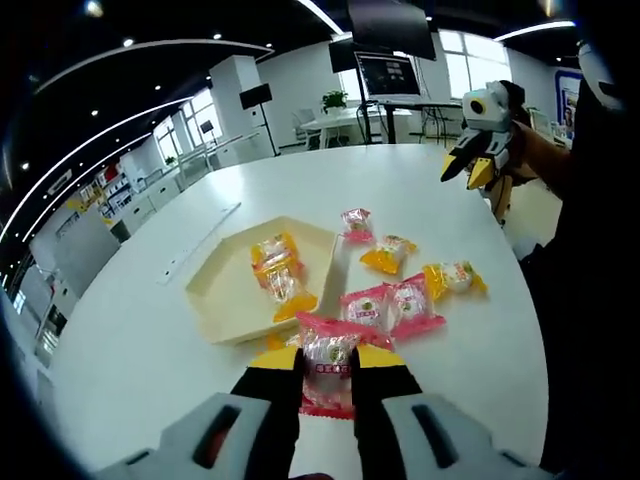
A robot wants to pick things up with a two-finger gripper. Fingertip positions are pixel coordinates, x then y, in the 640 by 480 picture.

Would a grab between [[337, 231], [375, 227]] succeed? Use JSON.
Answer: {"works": true}

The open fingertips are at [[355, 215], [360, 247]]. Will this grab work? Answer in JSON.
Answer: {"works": true}

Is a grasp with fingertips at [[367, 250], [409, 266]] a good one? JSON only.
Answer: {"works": true}

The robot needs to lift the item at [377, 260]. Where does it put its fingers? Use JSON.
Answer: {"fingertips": [[367, 248], [412, 267]]}

